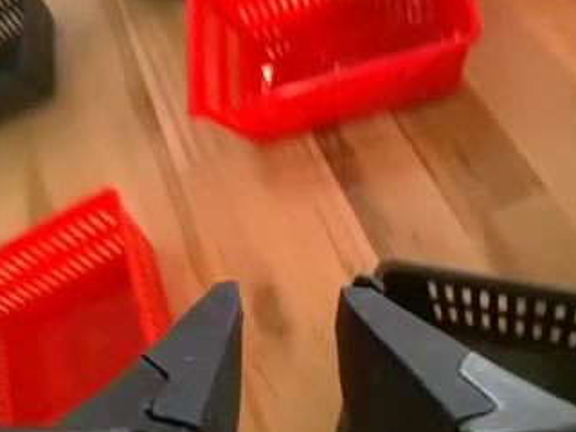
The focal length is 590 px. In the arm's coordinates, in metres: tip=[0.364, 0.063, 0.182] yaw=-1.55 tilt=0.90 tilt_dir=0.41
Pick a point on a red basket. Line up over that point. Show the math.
Red basket: pixel (335, 26)
Going straight down, the gripper lands at: (441, 415)
Error right in the image ≈ -0.030 m
Error up in the image ≈ 0.238 m
Image right, in the arm's axes = (cos(yaw), sin(yaw)) = (cos(-1.55), sin(-1.55)) = (0.021, -1.000)
Image up, in the arm's axes = (-sin(yaw), cos(yaw)) = (1.000, 0.021)
Move = error right × image right + error up × image up = -0.030 × (0.021, -1.000) + 0.238 × (1.000, 0.021) = (0.237, 0.035) m
Goal = tip + move = (0.364, 0.063) + (0.237, 0.035) = (0.601, 0.098) m
Length of the move = √(0.237² + 0.035²) = 0.240 m
Lined up to begin with (within 0.02 m)? 0.240 ≥ 0.02, so no
